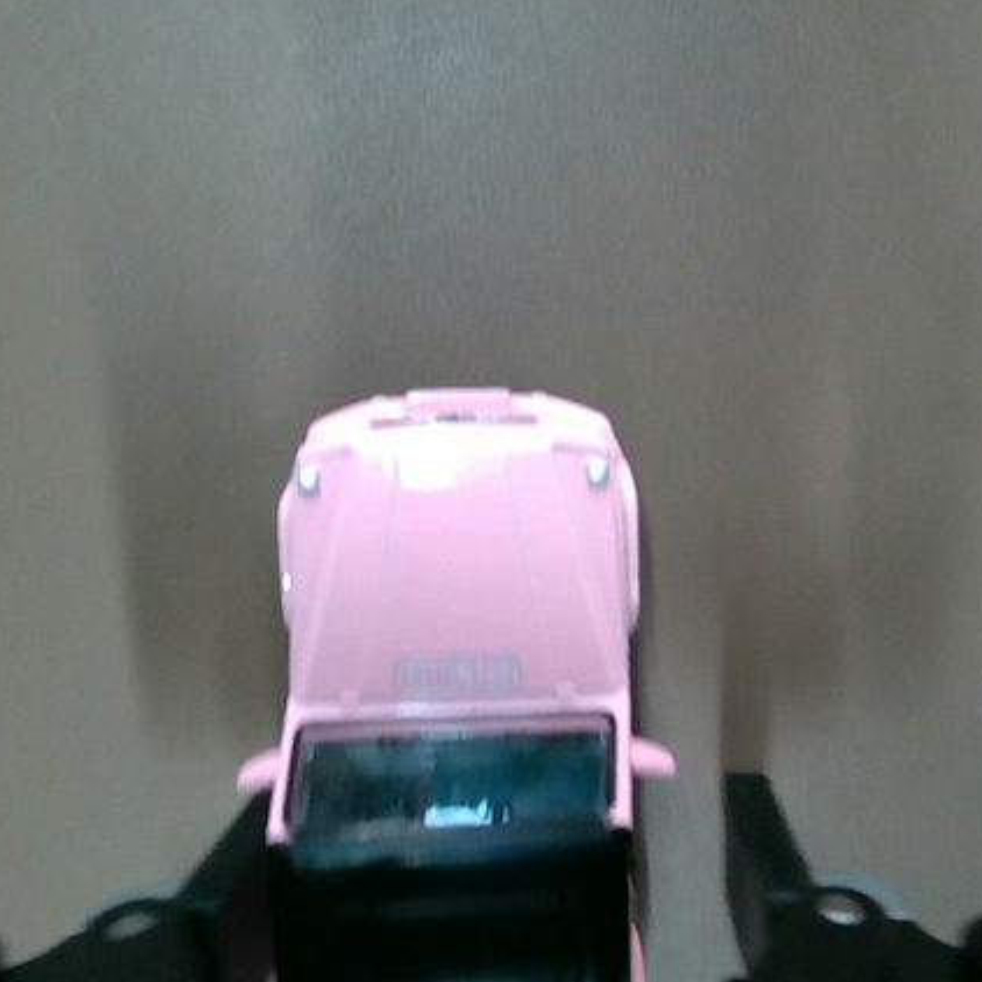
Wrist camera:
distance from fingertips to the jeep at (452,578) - 7 centimetres
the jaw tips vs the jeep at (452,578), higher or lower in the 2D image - lower
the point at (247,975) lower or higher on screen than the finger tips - lower
